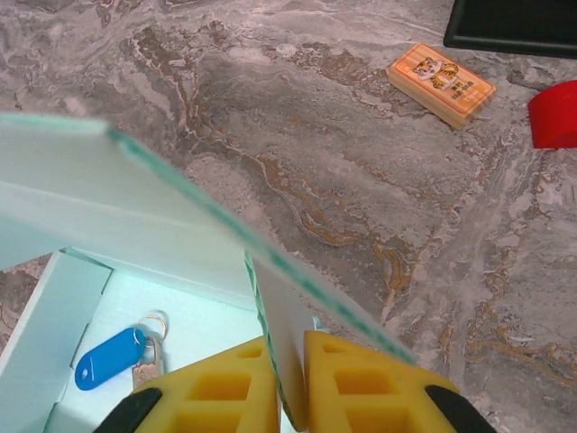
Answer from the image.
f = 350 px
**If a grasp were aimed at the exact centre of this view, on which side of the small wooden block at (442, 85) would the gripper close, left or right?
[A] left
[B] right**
[A]

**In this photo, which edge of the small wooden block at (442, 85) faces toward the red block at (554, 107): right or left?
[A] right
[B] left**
[A]

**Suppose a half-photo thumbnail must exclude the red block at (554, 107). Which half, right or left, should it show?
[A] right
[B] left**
[B]

